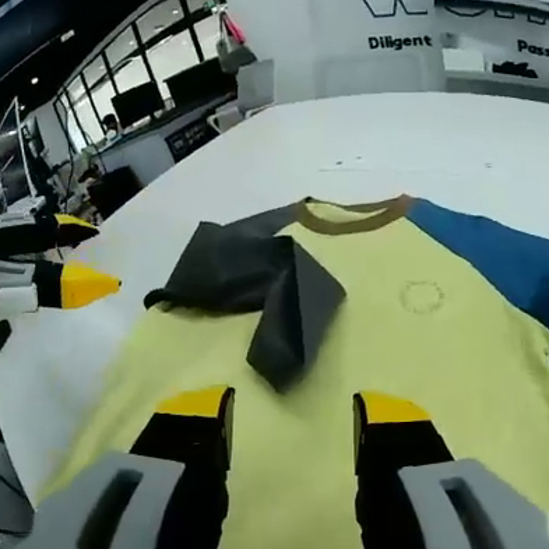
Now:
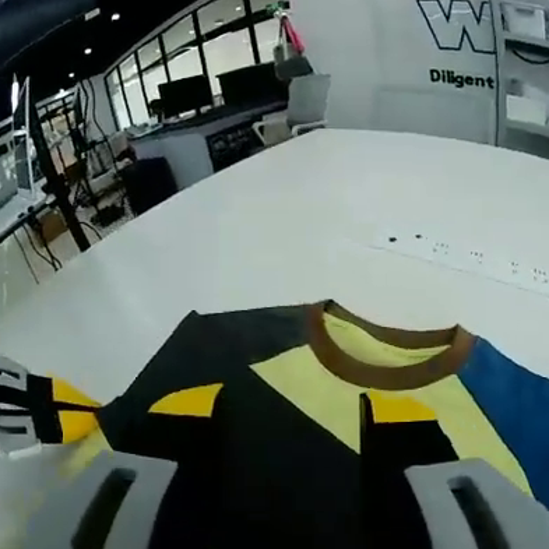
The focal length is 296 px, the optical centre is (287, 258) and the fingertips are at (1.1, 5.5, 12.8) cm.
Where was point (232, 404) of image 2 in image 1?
[241, 270]
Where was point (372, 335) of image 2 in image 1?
[343, 209]
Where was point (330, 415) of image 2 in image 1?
[318, 253]
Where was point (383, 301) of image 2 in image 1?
[346, 192]
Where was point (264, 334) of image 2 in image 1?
[265, 222]
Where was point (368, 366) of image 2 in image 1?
[341, 223]
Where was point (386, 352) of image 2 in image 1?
[353, 215]
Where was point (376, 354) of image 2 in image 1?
[346, 216]
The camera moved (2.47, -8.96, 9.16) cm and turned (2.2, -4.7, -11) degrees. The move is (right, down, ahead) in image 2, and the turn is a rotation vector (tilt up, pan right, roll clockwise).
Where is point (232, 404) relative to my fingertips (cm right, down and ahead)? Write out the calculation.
Same point in image 1: (241, 270)
Lens distortion: too large to triangulate
Depth ≈ 19.1 cm
Right of the camera ≈ -3.9 cm
Down from the camera ≈ 10.4 cm
From the fingertips = (right, down, depth) − fingertips = (-3.9, 10.4, 19.1) − (1.1, 5.5, 12.8) = (-5.0, 4.9, 6.3) cm
Would the fingertips close on that exact spot? no
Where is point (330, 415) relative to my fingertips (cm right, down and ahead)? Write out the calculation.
Same point in image 1: (318, 253)
Lens distortion: too large to triangulate
Depth ≈ 17.6 cm
Right of the camera ≈ 2.9 cm
Down from the camera ≈ 10.5 cm
From the fingertips = (right, down, depth) − fingertips = (2.9, 10.5, 17.6) − (1.1, 5.5, 12.8) = (1.8, 5.0, 4.8) cm
Would the fingertips close on that exact spot? no
